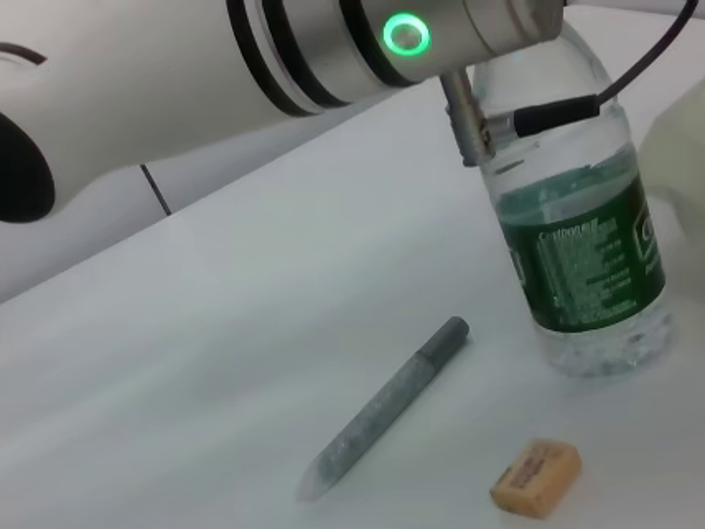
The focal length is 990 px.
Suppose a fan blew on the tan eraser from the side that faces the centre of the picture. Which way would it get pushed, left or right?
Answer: right
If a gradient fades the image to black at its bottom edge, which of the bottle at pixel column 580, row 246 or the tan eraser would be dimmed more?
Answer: the tan eraser
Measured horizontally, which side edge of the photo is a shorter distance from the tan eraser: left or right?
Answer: right
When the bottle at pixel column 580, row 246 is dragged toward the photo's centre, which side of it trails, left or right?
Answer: right
